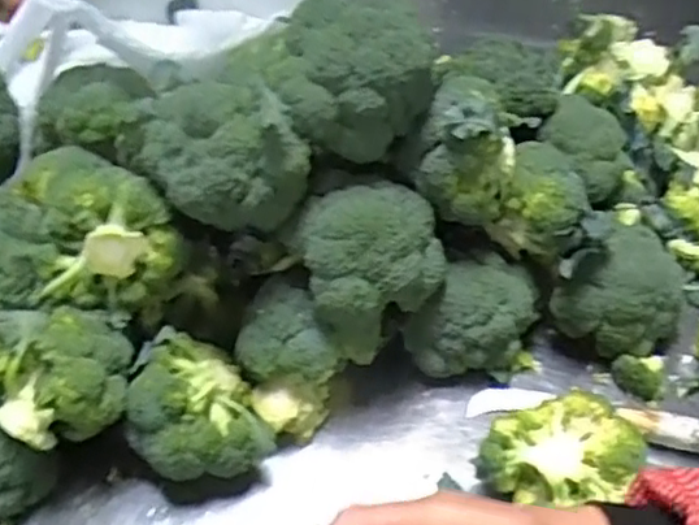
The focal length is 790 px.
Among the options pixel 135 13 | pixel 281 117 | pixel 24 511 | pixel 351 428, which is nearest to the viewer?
pixel 281 117

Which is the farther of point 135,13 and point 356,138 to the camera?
point 135,13

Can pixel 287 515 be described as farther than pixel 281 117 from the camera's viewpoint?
Yes

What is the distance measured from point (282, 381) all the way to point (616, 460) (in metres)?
0.265

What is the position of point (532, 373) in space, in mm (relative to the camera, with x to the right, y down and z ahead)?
(163, 99, 712)

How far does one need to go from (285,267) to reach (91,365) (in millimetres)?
195

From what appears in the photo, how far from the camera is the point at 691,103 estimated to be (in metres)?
0.866

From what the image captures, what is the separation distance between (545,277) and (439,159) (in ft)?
0.610

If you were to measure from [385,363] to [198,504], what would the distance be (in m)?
0.190

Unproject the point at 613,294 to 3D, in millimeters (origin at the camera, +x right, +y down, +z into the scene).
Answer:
(223, 27, 670)

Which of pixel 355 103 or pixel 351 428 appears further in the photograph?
pixel 351 428

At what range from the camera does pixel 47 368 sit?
576 millimetres

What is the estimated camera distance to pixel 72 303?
0.617 meters

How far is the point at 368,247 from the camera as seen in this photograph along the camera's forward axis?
59.6cm

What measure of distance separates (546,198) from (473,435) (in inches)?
8.66

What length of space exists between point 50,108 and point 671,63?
0.651 m

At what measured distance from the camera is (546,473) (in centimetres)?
59.1

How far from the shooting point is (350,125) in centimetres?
58.6

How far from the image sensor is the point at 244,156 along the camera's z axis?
1.837ft

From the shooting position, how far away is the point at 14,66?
0.814 meters

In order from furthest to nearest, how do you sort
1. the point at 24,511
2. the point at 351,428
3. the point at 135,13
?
the point at 135,13 → the point at 351,428 → the point at 24,511

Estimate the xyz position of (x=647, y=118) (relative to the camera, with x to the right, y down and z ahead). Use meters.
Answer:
(0.316, -0.152, 0.834)

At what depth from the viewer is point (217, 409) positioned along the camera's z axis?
627mm
